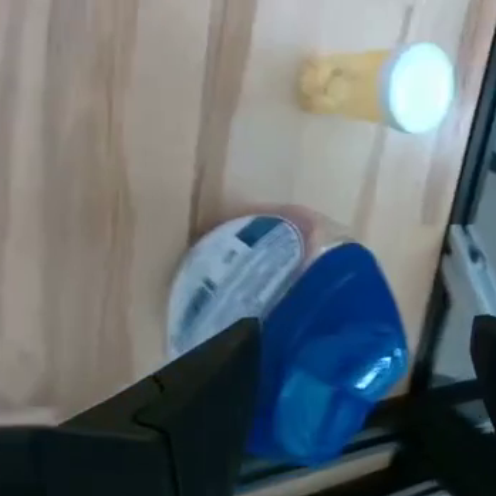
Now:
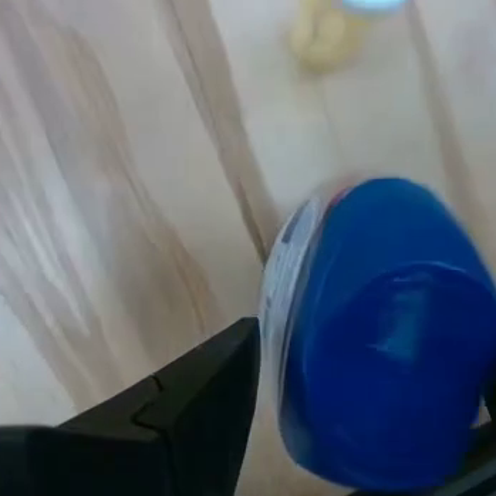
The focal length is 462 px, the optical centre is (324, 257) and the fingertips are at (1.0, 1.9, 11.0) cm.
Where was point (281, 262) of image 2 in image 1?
[239, 258]
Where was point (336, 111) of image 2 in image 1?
[304, 146]
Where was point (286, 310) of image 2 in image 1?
[253, 312]
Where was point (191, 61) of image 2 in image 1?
[218, 40]
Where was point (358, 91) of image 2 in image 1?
[327, 141]
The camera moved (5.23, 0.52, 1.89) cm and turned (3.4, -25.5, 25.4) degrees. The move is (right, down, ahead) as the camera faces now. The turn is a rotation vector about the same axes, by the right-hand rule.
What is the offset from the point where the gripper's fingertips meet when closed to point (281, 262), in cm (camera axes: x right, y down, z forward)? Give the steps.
In image 1: (239, 258)
Lens distortion: small
Without the rotation = (239, 258) rotated by (-3.4, 25.5, -25.4) degrees = (457, 276)
Shift in x = 457 − 281 = 176 px
Pixels from centre = 457 − 324 = 133 px
Depth = (focal length × move right − pixels from centre × move ahead) / shift = (462 × 5.23 − 133 × 1.89) / 176 = (2416.26 − 251.37) / 176 = 2164.89 / 176 = 12.3 cm
Right of the camera = (x − centre x) × depth / focal length = (281 − 324) × 12.3 / 462 = -1.1 cm
Down from the camera = (y − centre y) × depth / focal length = (262 − 257) × 12.3 / 462 = 0.1 cm
From the fingertips = (right, down, depth) − fingertips = (-1.1, 0.1, 12.3) − (1.0, 1.9, 11.0) = (-2.1, -1.8, 1.3) cm
If I closed now, would that point be between the fingertips? no
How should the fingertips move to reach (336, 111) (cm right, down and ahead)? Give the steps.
In image 1: (304, 146)
Lens distortion: small
Without the rotation = (304, 146) rotated by (-3.4, 25.5, -25.4) degrees = (468, 142)
Shift in x = 468 − 336 = 132 px
Pixels from centre = 468 − 324 = 144 px
Depth = (focal length × move right − pixels from centre × move ahead) / shift = (462 × 5.23 − 144 × 1.89) / 132 = (2416.26 − 272.16) / 132 = 2144.1 / 132 = 16.2 cm
Right of the camera = (x − centre x) × depth / focal length = (336 − 324) × 16.2 / 462 = 0.4 cm
Down from the camera = (y − centre y) × depth / focal length = (111 − 257) × 16.2 / 462 = -5.1 cm
From the fingertips = (right, down, depth) − fingertips = (0.4, -5.1, 16.2) − (1.0, 1.9, 11.0) = (-0.6, -7.0, 5.2) cm
If I closed now, would that point be between the fingertips? no
